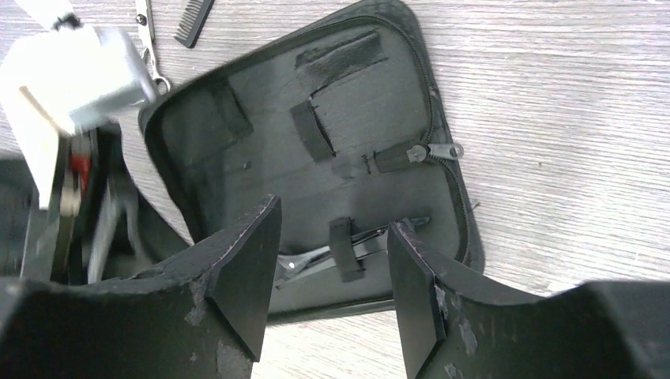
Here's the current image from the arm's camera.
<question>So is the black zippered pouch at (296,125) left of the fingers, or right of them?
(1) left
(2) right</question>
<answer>1</answer>
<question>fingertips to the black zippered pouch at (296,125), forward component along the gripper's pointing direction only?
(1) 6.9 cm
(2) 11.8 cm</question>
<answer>2</answer>
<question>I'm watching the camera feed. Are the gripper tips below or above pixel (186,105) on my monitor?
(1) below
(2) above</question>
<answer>1</answer>
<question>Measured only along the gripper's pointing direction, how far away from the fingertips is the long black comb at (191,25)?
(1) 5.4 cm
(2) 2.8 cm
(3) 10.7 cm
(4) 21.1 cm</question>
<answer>4</answer>
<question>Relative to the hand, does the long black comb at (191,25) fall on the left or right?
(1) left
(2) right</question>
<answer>1</answer>
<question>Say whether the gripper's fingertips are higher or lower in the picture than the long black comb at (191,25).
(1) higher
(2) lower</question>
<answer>2</answer>
